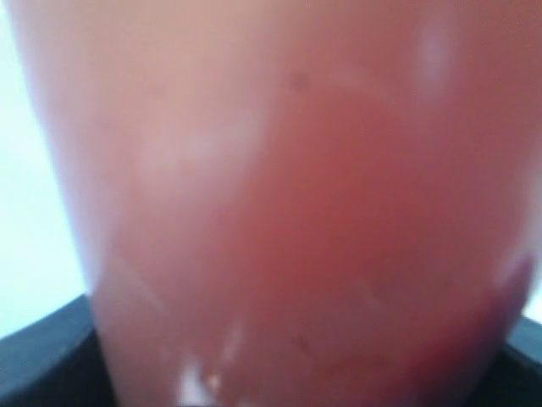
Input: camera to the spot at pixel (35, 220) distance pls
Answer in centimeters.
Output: around 44.4 cm
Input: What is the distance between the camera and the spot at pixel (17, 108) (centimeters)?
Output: around 38.6 cm
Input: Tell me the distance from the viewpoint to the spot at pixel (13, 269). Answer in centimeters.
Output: around 45.6 cm
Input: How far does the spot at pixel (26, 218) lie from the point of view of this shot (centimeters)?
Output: around 43.8 cm
